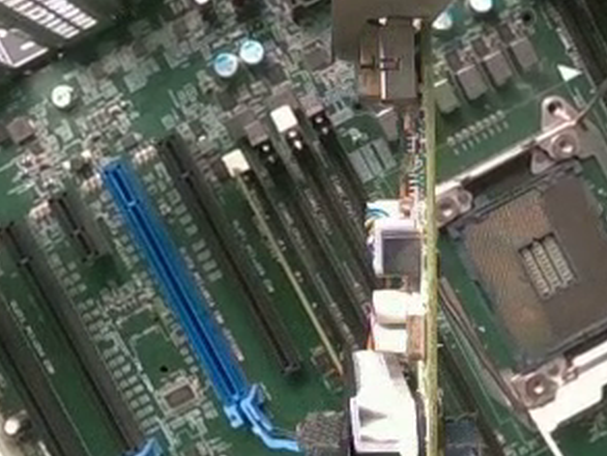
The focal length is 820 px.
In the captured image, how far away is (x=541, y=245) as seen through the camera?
28.2 cm

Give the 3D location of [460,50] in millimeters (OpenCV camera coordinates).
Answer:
(55, -62, 279)

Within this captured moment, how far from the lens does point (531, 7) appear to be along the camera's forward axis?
10.94 inches

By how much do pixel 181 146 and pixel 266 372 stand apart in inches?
3.27

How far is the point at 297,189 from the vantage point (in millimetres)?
279

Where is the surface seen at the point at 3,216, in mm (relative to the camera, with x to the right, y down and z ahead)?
(-104, -4, 287)

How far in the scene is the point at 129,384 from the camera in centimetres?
28.9

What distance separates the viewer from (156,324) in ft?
0.944

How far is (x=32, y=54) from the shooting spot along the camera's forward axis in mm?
269

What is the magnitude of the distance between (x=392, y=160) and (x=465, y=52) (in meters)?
0.045

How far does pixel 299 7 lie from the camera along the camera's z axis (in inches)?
10.84

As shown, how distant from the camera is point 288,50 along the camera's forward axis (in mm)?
281

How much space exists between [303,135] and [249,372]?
3.30 inches

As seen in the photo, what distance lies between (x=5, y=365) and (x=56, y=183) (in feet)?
0.210

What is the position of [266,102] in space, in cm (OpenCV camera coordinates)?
(-1.3, -4.3, 28.1)

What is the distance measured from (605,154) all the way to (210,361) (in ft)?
0.507

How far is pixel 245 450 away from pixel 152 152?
10.9 centimetres

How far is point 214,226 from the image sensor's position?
10.82 inches
